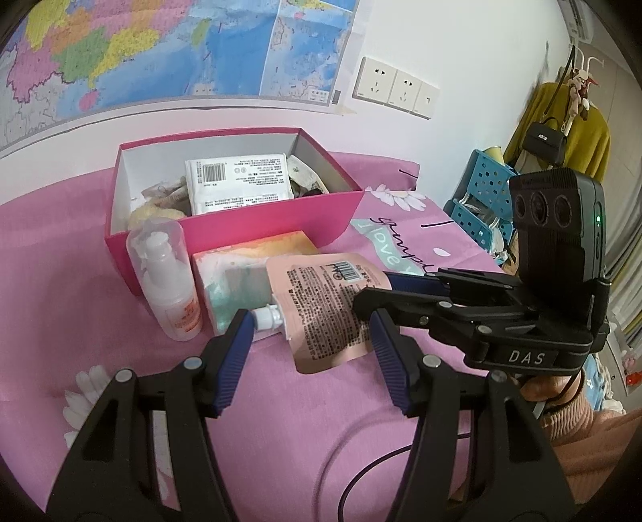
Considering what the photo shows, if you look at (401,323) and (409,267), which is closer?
(401,323)

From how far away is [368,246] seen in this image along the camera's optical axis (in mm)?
356

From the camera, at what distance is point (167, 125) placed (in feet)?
0.958

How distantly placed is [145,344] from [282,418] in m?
0.144

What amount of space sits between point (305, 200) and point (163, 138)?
0.215 metres

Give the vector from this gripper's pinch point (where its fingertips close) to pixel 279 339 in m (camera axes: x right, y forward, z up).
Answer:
(-0.032, 0.100, -0.050)

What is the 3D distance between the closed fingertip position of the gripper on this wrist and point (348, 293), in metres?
0.026

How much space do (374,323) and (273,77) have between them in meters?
0.378

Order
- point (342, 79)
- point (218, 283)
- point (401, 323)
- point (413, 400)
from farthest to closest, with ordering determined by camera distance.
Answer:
point (342, 79), point (218, 283), point (401, 323), point (413, 400)

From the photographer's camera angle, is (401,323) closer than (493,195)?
Yes

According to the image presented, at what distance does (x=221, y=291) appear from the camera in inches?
7.43

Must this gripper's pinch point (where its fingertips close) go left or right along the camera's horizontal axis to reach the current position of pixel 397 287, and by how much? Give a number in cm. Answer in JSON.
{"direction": "right", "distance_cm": 5.6}

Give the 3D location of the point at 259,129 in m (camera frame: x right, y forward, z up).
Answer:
(-0.079, 0.333, 0.184)

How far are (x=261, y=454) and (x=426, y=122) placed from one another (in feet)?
2.275

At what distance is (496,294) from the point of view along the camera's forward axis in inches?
5.32

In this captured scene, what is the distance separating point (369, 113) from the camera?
0.436 m

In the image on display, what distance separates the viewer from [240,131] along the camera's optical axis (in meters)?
0.319

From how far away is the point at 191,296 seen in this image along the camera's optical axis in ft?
0.582

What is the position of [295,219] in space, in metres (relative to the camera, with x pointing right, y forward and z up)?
(-0.017, 0.262, 0.035)

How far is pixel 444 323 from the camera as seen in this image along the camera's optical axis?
0.101 meters

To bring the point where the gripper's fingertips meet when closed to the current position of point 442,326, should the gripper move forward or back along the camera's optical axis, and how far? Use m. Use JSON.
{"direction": "back", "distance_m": 0.028}

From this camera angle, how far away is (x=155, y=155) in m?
0.271

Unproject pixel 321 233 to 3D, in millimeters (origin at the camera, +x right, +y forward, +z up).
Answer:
(12, 314, 24)

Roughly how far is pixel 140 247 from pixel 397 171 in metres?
0.573

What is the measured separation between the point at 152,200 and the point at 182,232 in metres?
0.154

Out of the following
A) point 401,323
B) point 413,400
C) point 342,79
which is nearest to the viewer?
point 413,400
